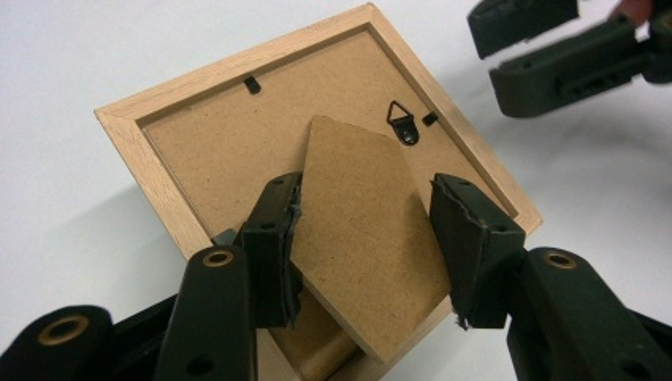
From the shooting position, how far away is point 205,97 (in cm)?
11.4

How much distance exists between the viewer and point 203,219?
0.332ft

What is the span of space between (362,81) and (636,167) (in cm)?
16.9

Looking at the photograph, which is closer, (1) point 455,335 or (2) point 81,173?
(1) point 455,335

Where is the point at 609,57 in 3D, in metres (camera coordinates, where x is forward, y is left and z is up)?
(0.108, -0.086, 0.042)

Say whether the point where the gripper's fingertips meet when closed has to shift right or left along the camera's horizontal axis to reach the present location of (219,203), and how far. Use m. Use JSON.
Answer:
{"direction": "left", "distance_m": 0.045}

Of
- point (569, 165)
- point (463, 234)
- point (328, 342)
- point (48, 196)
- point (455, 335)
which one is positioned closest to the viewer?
point (463, 234)

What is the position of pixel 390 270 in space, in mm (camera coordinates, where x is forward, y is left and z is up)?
(76, -12, -18)

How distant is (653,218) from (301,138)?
18.5cm

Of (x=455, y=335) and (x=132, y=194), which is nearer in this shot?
(x=455, y=335)

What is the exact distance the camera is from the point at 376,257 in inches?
3.04

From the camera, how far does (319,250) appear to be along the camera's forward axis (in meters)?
0.074

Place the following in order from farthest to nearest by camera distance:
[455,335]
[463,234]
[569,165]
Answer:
[569,165] > [455,335] > [463,234]

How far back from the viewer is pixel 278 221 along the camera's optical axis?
69 millimetres

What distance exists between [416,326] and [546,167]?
161mm

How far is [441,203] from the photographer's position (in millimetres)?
84

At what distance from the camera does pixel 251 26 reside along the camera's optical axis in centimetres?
24.6

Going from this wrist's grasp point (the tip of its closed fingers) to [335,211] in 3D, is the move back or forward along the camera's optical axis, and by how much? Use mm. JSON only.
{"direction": "back", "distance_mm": 27}

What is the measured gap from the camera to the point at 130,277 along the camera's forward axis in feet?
0.476

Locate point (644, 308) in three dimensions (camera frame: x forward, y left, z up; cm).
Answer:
(14.8, -13.4, -5.1)

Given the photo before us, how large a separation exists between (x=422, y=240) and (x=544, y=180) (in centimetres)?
13.5

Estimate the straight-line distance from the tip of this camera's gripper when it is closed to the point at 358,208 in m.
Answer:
0.025

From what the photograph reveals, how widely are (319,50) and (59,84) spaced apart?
17.2cm

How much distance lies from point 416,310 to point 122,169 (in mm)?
166

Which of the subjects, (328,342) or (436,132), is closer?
(328,342)

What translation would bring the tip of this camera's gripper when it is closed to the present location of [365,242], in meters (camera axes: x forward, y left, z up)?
(-0.032, 0.003, -0.010)

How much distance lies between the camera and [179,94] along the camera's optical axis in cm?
10.8
